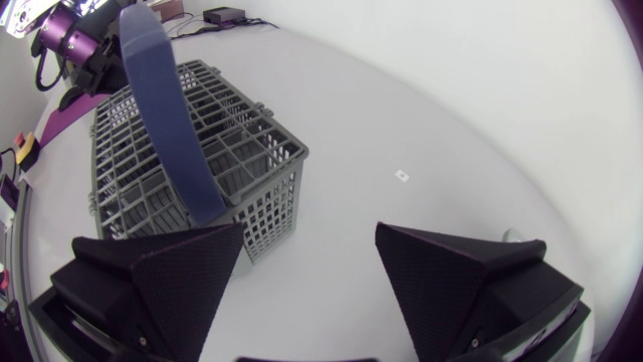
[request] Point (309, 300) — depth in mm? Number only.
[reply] 190
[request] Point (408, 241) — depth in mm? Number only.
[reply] 75
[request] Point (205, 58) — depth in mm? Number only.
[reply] 517
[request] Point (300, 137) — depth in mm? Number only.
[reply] 334
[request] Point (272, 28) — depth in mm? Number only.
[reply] 729
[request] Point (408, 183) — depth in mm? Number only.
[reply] 294
